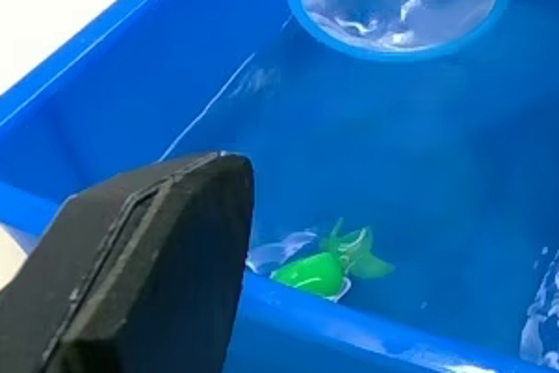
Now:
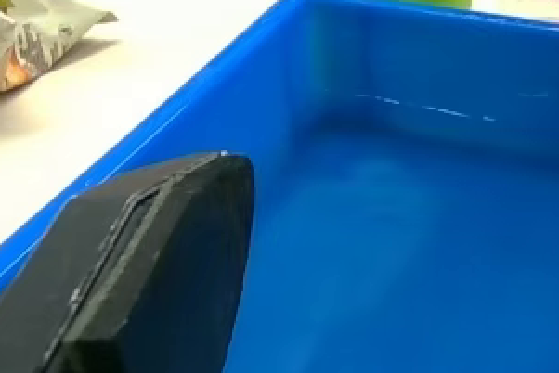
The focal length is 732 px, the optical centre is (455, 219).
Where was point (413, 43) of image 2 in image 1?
out of view
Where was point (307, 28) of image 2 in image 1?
out of view
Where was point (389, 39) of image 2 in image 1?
out of view
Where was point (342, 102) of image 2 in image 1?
out of view
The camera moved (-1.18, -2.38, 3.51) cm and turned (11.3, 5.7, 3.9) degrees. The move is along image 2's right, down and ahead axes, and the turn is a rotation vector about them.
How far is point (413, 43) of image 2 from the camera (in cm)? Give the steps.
In image 1: out of view, so can't triangulate
Depth by eye: about 32.8 cm
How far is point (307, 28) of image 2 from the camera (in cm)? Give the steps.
In image 1: out of view, so can't triangulate
Depth by eye: about 32.6 cm
